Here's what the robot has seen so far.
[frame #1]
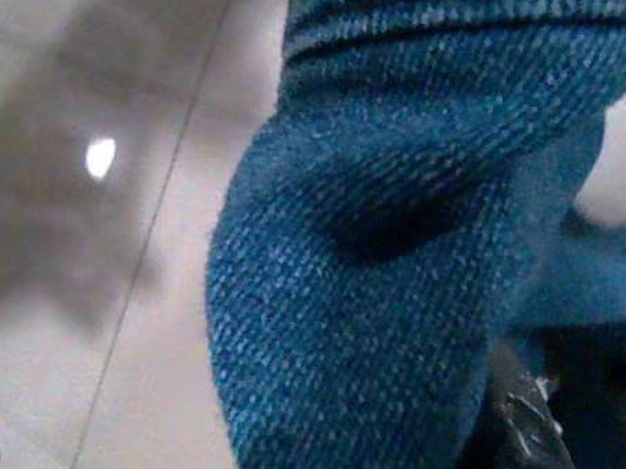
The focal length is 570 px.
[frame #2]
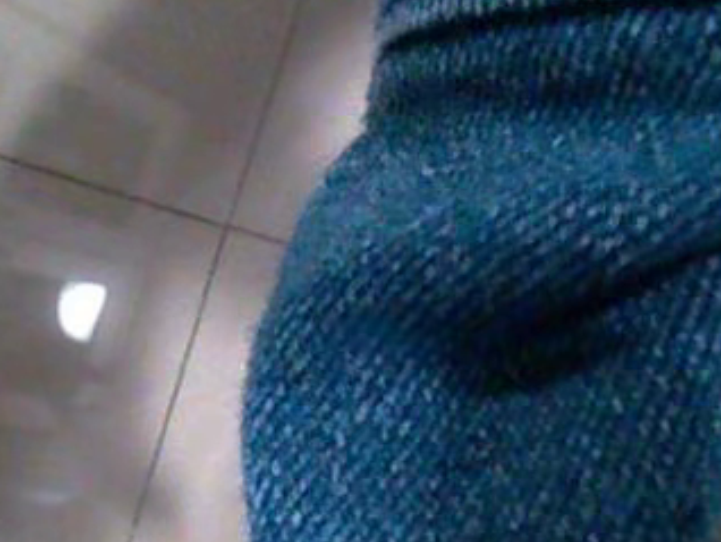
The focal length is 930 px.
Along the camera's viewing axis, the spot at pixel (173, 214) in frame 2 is 86 cm out.
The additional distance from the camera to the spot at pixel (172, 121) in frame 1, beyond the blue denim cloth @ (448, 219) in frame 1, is 75 cm.
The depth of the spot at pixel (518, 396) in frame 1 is 7 cm.
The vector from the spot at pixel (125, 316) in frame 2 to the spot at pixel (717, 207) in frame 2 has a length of 85 cm.
